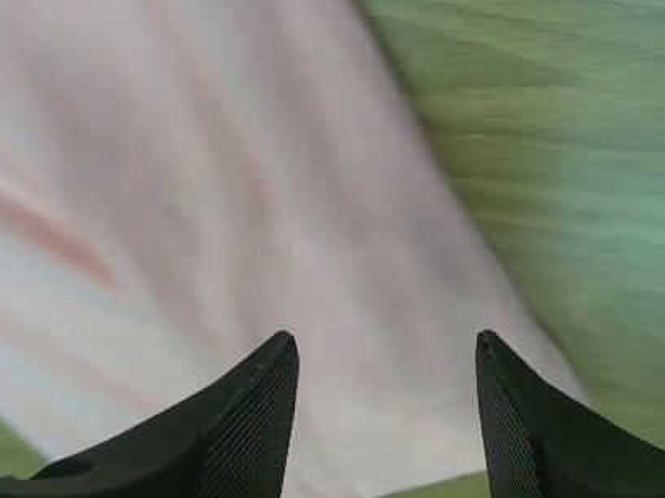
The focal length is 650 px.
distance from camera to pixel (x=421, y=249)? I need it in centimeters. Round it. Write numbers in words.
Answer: twenty centimetres
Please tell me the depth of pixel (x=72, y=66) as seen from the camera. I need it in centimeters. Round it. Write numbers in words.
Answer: twenty centimetres
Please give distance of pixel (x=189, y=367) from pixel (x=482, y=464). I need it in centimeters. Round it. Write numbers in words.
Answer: eleven centimetres
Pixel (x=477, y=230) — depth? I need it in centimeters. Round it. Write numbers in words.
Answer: nineteen centimetres
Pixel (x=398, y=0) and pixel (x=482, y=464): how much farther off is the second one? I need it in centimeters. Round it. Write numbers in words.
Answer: six centimetres
